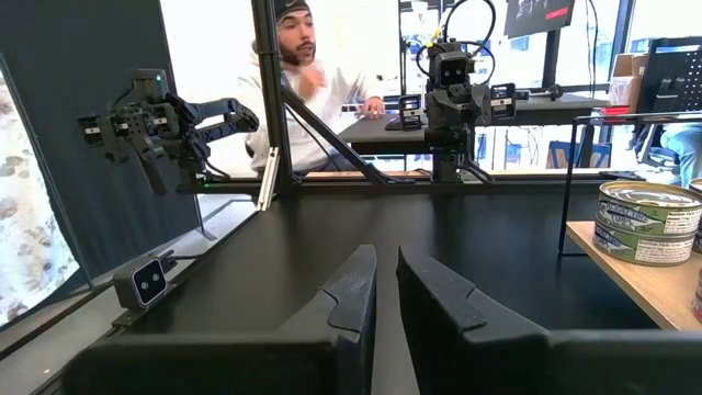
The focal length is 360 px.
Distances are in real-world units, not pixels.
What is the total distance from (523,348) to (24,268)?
8.055ft

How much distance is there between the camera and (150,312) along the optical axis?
0.411 meters

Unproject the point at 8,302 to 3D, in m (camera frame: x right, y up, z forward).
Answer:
(-1.693, -0.498, 1.711)

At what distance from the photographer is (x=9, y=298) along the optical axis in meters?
1.716

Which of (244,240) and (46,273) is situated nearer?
(244,240)

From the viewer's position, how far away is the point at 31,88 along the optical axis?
171.1 centimetres

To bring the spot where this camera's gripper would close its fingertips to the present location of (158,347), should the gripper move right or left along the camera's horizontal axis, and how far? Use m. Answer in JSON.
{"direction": "left", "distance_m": 0.030}

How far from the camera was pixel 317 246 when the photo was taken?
1.791 feet

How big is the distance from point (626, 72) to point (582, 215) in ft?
6.747

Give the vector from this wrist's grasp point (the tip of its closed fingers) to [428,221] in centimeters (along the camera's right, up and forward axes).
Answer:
(11.0, -1.8, 49.6)

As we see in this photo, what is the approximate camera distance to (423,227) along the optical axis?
22.89 inches

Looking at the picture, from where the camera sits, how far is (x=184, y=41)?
2.084 m

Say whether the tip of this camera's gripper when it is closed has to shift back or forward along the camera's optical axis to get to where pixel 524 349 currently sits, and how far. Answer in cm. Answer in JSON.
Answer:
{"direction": "back", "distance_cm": 6.8}

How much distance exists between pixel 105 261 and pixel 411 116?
2274 mm

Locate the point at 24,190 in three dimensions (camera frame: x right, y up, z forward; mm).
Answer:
(-1673, 46, 1771)

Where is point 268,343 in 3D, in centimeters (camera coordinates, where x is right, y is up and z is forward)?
(-0.9, -1.4, 3.5)

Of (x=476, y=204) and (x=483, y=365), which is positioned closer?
(x=483, y=365)

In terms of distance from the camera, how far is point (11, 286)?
1.727 m

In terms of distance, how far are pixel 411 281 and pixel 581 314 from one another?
0.358 m

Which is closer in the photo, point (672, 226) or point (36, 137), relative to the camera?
point (672, 226)

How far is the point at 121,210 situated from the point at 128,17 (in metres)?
1.104

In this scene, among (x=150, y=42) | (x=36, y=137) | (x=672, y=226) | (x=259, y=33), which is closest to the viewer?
(x=672, y=226)

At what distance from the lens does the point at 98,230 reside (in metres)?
2.060

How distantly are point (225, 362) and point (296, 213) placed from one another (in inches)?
25.97

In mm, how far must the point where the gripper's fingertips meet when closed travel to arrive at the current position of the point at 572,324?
326

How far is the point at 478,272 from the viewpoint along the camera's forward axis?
445mm

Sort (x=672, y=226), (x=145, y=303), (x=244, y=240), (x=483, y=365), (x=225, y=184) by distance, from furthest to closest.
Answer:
(x=225, y=184) → (x=244, y=240) → (x=145, y=303) → (x=672, y=226) → (x=483, y=365)
